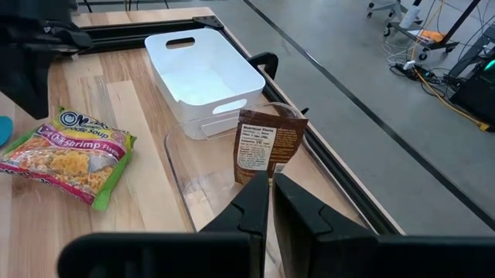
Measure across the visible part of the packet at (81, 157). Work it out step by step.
True size ≈ 13.8 cm
Opposite edges: (23, 135), (120, 173)
Apparent size = √((120 - 23)² + (173 - 135)²) = 104 px
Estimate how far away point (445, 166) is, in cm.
172.2
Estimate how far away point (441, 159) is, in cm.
176.1
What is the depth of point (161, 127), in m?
0.410
